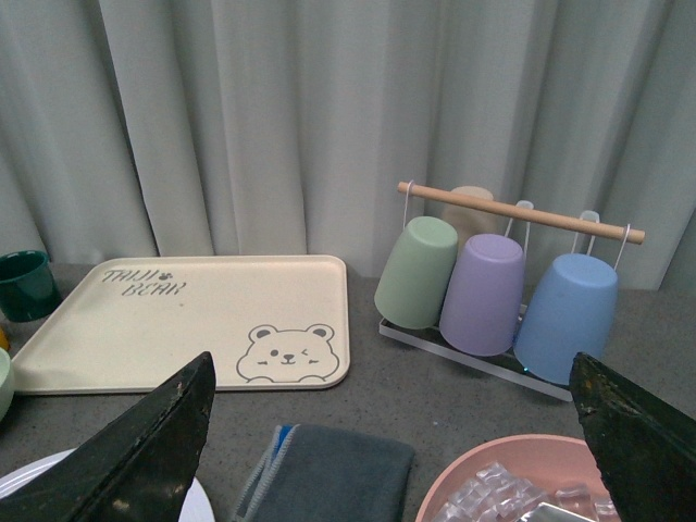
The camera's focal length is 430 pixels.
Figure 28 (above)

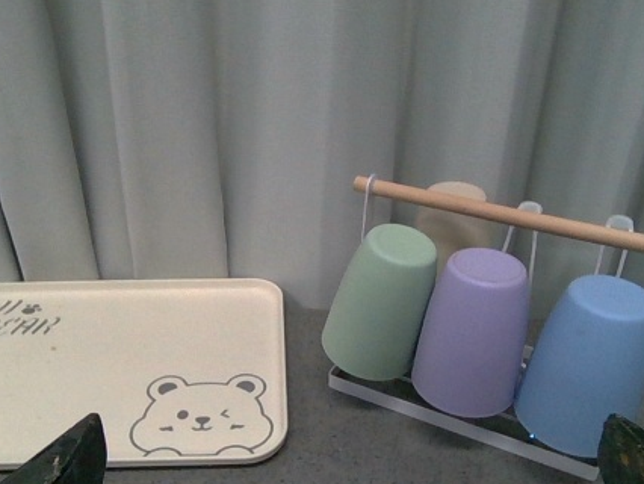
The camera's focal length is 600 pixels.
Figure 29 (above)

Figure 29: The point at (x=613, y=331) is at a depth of 37.2 cm.
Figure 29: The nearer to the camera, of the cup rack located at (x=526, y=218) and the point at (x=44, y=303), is the cup rack located at (x=526, y=218).
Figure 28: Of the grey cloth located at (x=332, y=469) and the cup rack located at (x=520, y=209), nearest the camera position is the grey cloth.
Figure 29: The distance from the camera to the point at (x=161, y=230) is 62.6 cm.
